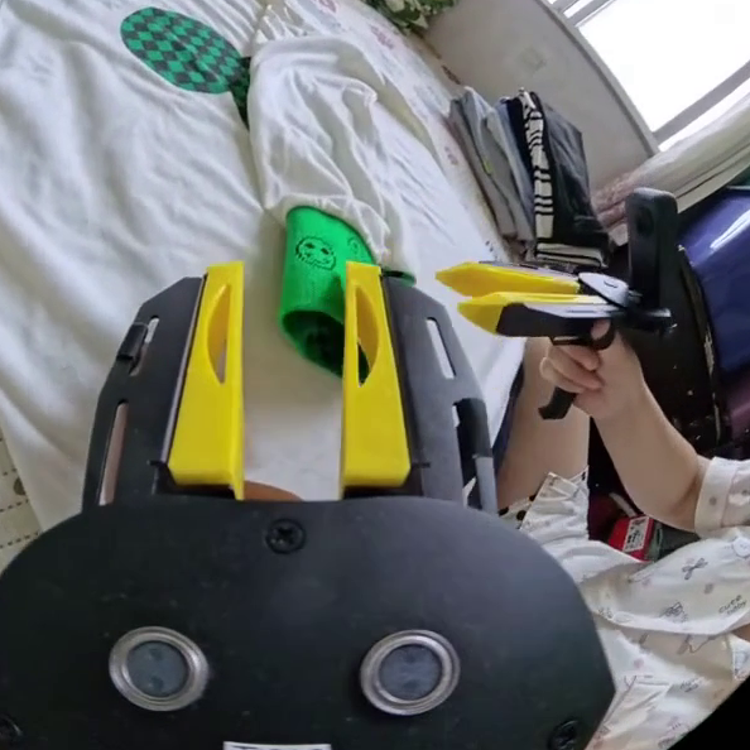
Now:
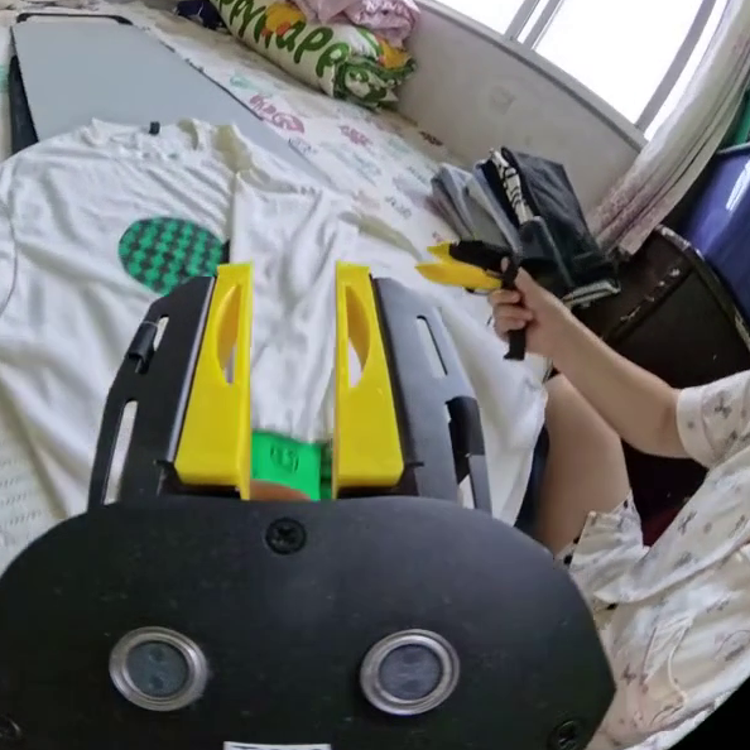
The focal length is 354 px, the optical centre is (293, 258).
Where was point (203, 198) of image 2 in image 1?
[227, 15]
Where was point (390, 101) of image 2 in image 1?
[421, 27]
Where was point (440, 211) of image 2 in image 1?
[454, 133]
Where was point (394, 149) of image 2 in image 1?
[417, 66]
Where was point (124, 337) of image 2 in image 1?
[105, 101]
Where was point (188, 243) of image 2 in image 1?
[202, 43]
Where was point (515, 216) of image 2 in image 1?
[530, 158]
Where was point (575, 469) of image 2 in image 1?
[536, 421]
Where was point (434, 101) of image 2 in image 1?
[465, 40]
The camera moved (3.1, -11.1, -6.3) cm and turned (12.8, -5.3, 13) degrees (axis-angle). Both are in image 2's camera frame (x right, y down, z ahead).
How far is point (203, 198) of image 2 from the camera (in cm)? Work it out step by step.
In image 1: (227, 15)
Lens distortion: too large to triangulate
Depth by eye ≈ 53.9 cm
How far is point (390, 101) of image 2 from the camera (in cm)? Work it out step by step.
In image 1: (421, 27)
Lens distortion: too large to triangulate
Depth by eye ≈ 185.6 cm
